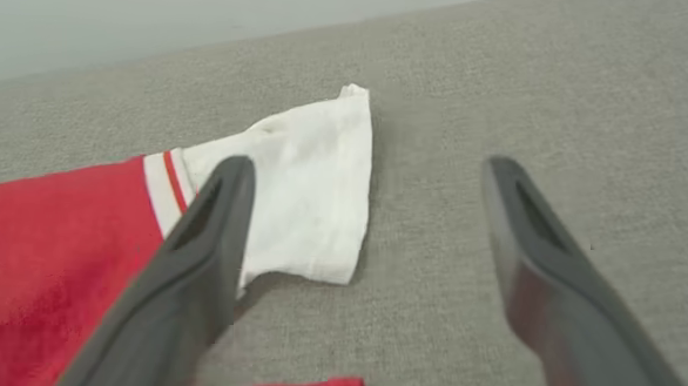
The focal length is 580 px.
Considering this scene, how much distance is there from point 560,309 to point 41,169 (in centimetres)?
32.9

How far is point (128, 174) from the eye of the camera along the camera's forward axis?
0.267 metres

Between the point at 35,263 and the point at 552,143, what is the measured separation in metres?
0.236

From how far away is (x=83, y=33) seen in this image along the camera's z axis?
0.603 metres

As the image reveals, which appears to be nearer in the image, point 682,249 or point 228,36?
point 682,249

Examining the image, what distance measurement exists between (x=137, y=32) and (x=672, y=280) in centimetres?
55.7

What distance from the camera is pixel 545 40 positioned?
1.144ft

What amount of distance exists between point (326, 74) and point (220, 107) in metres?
0.070

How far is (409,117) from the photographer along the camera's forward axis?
309mm

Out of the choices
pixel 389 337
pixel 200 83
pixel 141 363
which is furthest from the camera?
pixel 200 83

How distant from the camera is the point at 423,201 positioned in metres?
0.261

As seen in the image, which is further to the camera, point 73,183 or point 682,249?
point 73,183

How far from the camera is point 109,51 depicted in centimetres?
61.7

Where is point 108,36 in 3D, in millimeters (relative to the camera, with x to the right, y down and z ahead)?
(-251, -167, 606)

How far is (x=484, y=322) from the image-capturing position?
214 millimetres

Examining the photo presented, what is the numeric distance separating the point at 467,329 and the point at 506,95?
0.482ft

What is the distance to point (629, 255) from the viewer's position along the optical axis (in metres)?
0.223

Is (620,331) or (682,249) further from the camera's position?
(682,249)

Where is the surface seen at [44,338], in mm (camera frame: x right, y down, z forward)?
(-115, 56, 228)

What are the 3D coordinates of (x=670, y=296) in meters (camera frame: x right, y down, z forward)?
(0.119, 0.038, 0.208)

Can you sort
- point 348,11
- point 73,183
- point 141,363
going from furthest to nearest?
point 348,11 → point 73,183 → point 141,363

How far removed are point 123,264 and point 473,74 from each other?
213mm

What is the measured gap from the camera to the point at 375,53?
0.371m
